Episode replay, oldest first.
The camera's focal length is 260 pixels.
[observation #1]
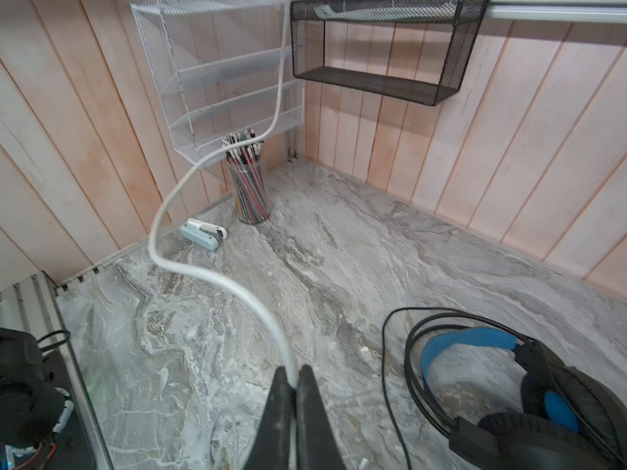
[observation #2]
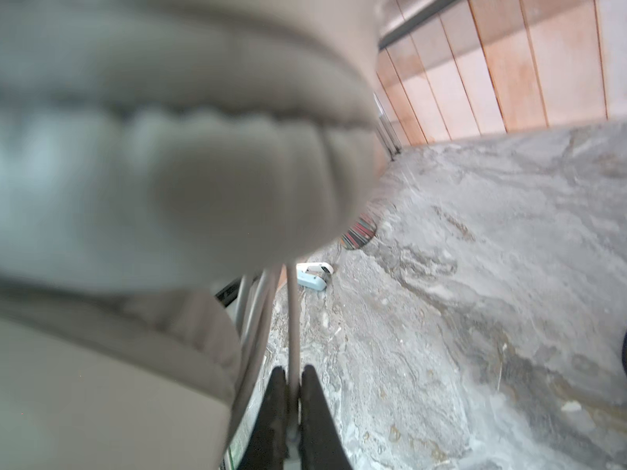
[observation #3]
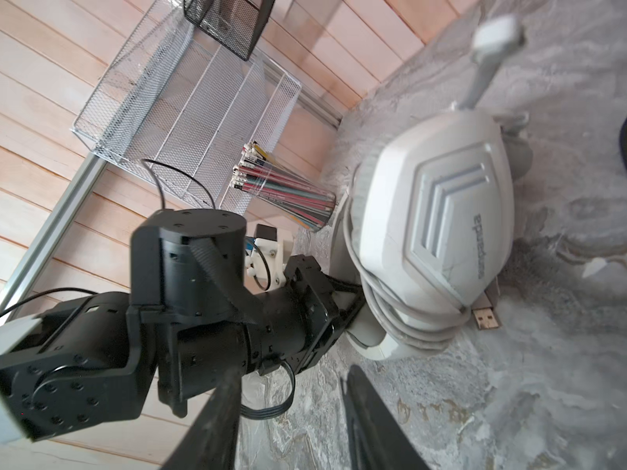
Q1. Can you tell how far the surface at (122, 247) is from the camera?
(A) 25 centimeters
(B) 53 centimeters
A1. B

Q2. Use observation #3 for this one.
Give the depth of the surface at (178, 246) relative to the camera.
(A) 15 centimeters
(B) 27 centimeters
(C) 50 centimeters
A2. A

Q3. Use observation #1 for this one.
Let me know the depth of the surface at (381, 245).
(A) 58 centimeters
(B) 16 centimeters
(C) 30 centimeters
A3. A

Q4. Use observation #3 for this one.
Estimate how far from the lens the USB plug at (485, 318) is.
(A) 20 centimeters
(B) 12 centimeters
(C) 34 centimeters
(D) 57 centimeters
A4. A

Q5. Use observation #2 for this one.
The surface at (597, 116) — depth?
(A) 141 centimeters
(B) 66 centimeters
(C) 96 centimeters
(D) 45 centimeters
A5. D

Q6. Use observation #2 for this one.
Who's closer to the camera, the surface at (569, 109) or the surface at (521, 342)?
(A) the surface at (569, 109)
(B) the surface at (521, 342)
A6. B

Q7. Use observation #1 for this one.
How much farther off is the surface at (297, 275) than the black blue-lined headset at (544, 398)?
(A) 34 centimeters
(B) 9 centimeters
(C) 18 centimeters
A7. C

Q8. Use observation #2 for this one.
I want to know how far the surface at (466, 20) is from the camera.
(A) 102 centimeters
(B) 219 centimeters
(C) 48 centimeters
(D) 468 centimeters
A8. C

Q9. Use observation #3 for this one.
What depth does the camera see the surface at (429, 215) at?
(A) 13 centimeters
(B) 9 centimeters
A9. A

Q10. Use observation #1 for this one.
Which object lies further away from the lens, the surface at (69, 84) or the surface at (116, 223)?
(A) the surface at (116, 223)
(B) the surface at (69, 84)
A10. A

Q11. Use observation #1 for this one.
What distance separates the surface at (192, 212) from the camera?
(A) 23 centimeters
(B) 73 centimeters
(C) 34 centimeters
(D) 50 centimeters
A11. B

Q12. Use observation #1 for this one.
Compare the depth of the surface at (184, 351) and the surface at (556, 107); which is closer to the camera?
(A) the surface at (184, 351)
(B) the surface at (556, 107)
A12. A

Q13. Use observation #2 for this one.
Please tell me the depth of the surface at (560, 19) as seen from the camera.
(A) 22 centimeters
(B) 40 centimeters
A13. B

